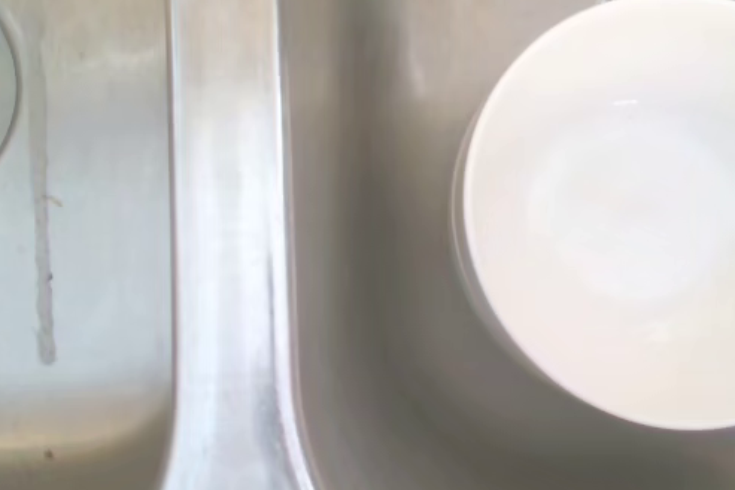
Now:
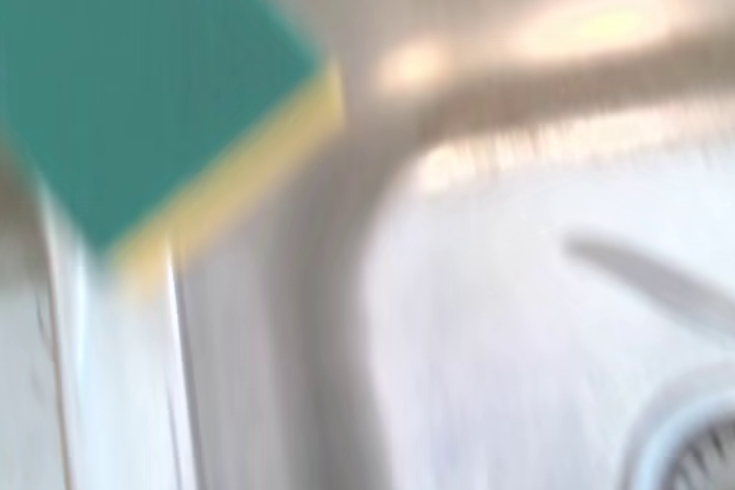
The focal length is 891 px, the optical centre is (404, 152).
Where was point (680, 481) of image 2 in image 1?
hidden
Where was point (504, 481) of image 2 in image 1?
[503, 4]
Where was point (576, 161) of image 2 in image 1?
out of view
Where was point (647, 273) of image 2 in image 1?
out of view
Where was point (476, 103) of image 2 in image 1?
out of view
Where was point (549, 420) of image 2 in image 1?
out of view
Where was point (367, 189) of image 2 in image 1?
out of view
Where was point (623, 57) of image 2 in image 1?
out of view
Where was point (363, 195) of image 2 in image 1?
out of view
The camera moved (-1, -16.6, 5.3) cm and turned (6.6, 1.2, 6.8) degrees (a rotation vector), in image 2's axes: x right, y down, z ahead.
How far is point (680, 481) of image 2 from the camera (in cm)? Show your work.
Same point in image 1: hidden, so can't triangulate
Depth by eye ≈ 37.9 cm
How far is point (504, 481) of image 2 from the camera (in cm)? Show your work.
Same point in image 1: (503, 4)
Lens distortion: small
With the camera's turn undone = (503, 4) rotated by (-6.6, -1.2, -6.8) degrees = (471, 99)
Disparity in y = 99 - 481 = -382 px
Pixels from centre = 99 - 152 = -53 px
Depth = (focal length · move down - pixels from centre · move ahead) / disparity = (891 · (-16.6) - (-53) · 5.3) / (-382) = (-14790.6 - (-280.9)) / (-382) = -14509.7 / (-382) = 38.0 cm
